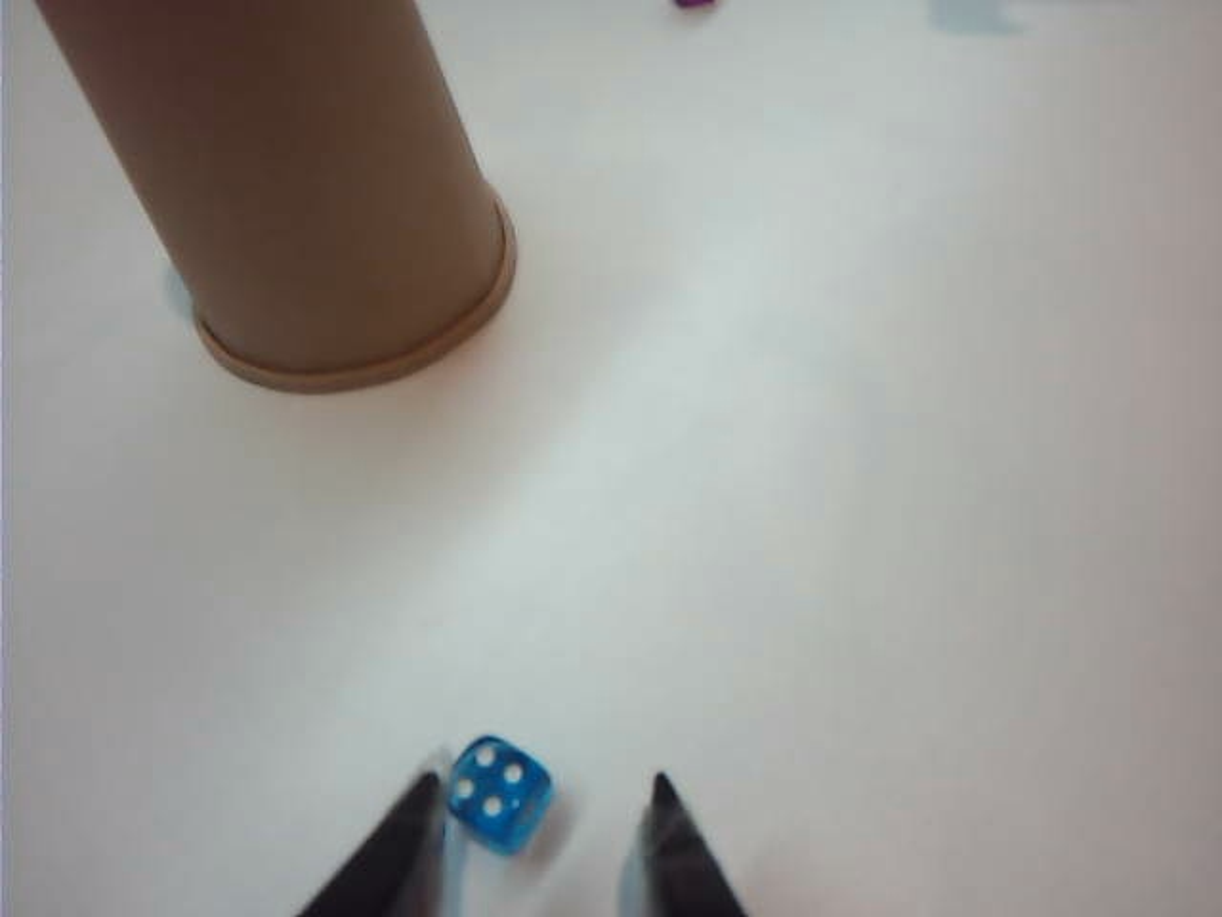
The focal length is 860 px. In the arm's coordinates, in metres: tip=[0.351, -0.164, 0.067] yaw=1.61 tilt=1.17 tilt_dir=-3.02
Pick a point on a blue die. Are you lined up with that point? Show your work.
Blue die: pixel (499, 784)
Going straight down, the gripper lands at: (604, 881)
Gap right in the picture ≈ -0.012 m
Gap up in the picture ≈ 0.009 m
Picture right, in the arm's axes = (cos(yaw), sin(yaw)) = (cos(1.61), sin(1.61)) = (-0.039, 0.999)
Picture up, in the arm's axes = (-sin(yaw), cos(yaw)) = (-0.999, -0.039)
Move = gap right * picture right + gap up * picture up = -0.012 * (-0.039, 0.999) + 0.009 * (-0.999, -0.039) = (-0.009, -0.012) m
Target = tip + move = (0.351, -0.164) + (-0.009, -0.012) = (0.342, -0.176) m
Distance to move = sqrt((-0.009)^2 + (-0.012)^2) = 0.015 m
Lined up (within 0.02 m)? 0.015 < 0.02, so yes
